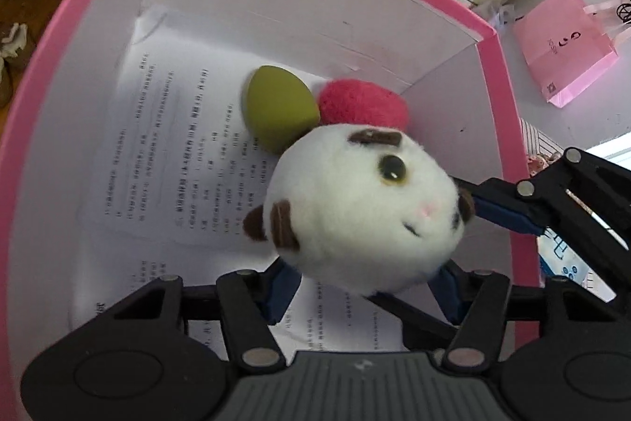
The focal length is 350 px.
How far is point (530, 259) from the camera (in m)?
0.15
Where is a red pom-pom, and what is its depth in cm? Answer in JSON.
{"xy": [358, 102], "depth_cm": 21.6}
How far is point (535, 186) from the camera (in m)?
0.13
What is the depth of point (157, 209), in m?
0.16
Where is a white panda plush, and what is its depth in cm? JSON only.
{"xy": [360, 210], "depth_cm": 10.6}
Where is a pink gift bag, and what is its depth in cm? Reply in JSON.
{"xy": [568, 49], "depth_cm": 82.0}
